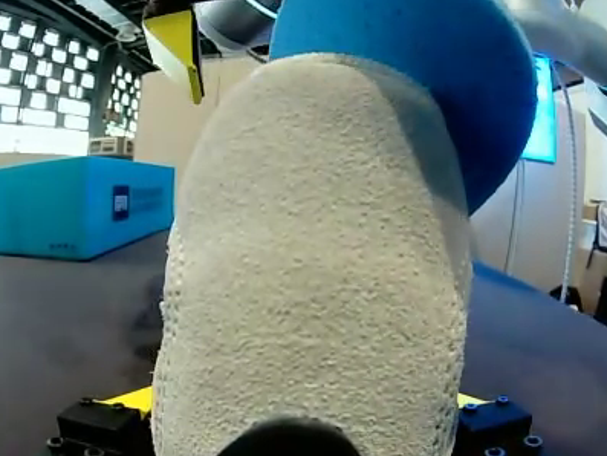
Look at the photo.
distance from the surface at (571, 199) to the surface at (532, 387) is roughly 282.4 centimetres
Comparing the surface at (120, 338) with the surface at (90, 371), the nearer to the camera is the surface at (90, 371).
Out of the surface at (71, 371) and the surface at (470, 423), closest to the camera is the surface at (470, 423).
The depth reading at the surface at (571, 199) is 201.4 centimetres.
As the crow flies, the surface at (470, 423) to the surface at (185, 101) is 279.0 centimetres.
